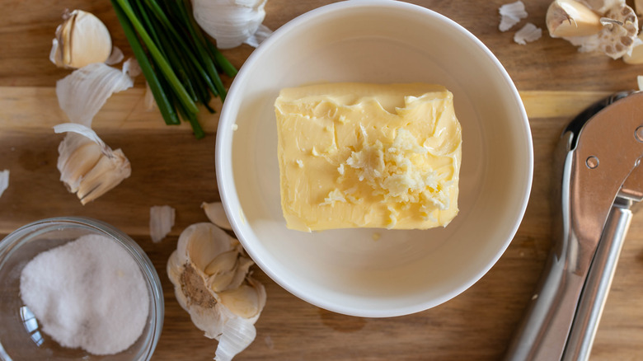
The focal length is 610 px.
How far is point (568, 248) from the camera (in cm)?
29.3
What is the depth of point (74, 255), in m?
0.306
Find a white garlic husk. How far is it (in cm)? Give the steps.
Location: (91, 89)
Opposite edges: (60, 108), (137, 63)
Span in pixels = √((137 - 60)² + (108 - 63)²) = 89 px
Real span ≈ 4.3 cm
Depth = focal length · real span / span in pixels = 610 · 4.3 / 89 = 29.5 cm
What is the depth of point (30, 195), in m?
0.306
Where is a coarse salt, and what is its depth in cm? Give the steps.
Location: (87, 295)
Opposite edges: (28, 264), (145, 323)
Span in pixels = √((145 - 28)² + (323 - 264)²) = 131 px
Real span ≈ 6.5 cm
Depth = focal length · real span / span in pixels = 610 · 6.5 / 131 = 30.3 cm
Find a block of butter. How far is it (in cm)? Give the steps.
Location: (368, 156)
Opposite edges: (278, 154), (461, 157)
Span in pixels = √((461 - 278)² + (157 - 154)²) = 183 px
Real span ≈ 8.0 cm
Depth = focal length · real span / span in pixels = 610 · 8.0 / 183 = 26.7 cm
